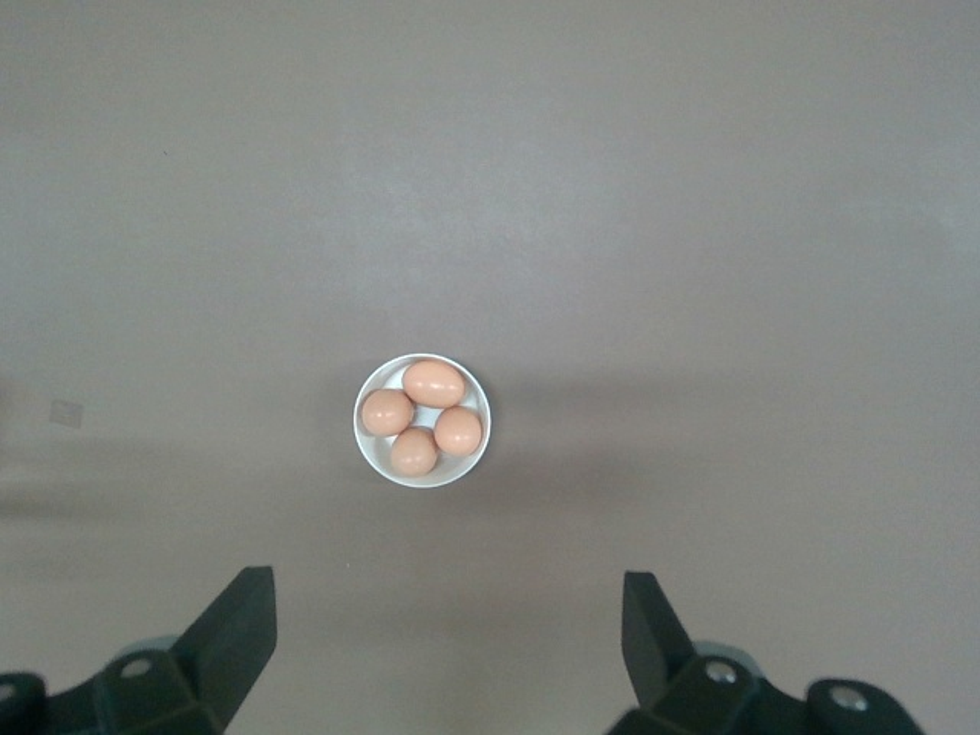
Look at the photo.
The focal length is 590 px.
A gripper closing on the smooth tan-orange egg near (386, 412) needs an opening of about 43 millimetres.
From where the picture was taken, the bowl is about 535 millimetres away.
From the viewpoint of this photo, the smooth tan-orange egg near (386, 412) is 510 millimetres away.
